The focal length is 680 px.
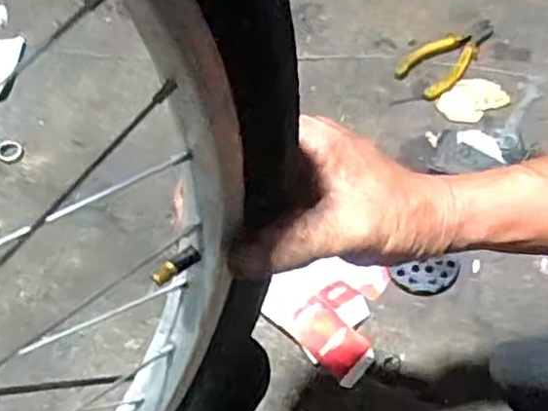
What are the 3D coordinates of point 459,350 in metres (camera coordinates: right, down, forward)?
(0.180, 0.140, 0.648)

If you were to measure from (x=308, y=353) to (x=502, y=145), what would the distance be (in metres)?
0.330

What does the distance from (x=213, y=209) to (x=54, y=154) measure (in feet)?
1.791

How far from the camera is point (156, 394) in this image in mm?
362

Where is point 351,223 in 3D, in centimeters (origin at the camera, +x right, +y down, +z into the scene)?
(3.5, 0.8, 30.4)

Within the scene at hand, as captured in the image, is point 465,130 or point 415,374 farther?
point 465,130

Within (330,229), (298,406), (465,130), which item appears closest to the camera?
(330,229)

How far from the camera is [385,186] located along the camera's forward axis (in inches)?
12.74

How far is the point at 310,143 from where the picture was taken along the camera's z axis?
0.321 meters

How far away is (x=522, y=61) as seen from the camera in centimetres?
80.2

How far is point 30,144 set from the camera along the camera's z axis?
2.584ft

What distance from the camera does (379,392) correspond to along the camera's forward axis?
0.618m

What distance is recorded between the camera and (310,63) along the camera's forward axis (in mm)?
837

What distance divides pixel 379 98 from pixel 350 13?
0.488 ft

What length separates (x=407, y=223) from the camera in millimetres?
320

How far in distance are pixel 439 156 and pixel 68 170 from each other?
1.364 ft

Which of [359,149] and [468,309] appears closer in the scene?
[359,149]

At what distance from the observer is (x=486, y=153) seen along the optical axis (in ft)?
2.452

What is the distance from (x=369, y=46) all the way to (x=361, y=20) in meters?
0.048

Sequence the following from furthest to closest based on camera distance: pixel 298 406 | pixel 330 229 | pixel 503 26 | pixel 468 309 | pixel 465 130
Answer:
pixel 503 26, pixel 465 130, pixel 468 309, pixel 298 406, pixel 330 229

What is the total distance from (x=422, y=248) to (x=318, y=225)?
0.065 meters

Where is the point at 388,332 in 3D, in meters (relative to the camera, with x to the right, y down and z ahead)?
(0.113, 0.125, 0.660)
